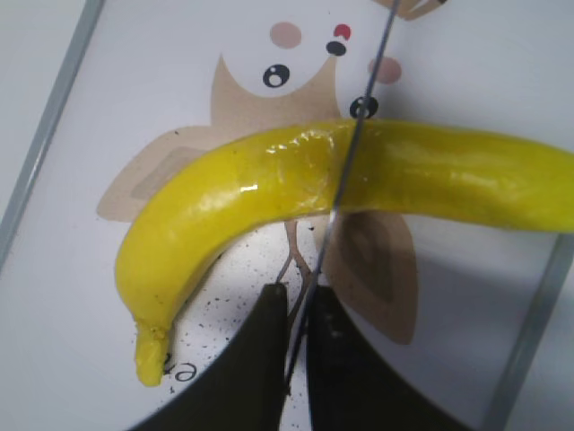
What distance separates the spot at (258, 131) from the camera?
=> 7.3 in.
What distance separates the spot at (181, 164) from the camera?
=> 7.4 in.
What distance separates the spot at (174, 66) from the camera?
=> 7.5 in.
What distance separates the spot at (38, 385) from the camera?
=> 7.5 in.
